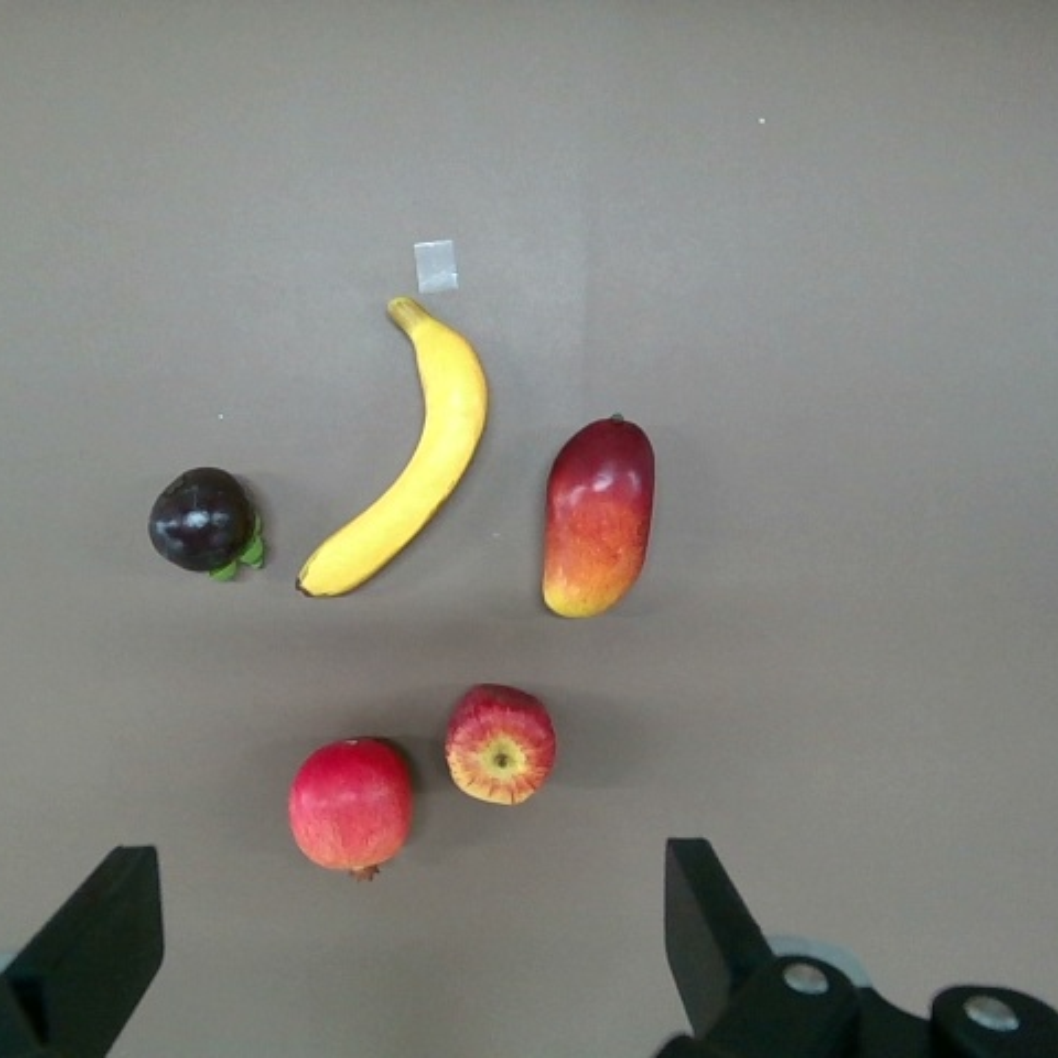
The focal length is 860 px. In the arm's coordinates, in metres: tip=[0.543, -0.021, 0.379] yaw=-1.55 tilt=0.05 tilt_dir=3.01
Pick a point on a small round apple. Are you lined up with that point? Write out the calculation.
Small round apple: pixel (501, 743)
Where the gripper would land: (461, 551)
Error right in the image: about 0.023 m
Error up in the image: about -0.104 m
Image right, in the arm's axes = (cos(yaw), sin(yaw)) = (cos(-1.55), sin(-1.55)) = (0.021, -1.000)
Image up, in the arm's axes = (-sin(yaw), cos(yaw)) = (1.000, 0.021)
Move = error right * image right + error up * image up = 0.023 * (0.021, -1.000) + (-0.104) * (1.000, 0.021) = (-0.104, -0.025) m
Target = tip + move = (0.543, -0.021) + (-0.104, -0.025) = (0.439, -0.046) m
Distance to move = sqrt((-0.104)^2 + (-0.025)^2) = 0.107 m
Lined up (within 0.02 m)? 0.107 >= 0.02, so no
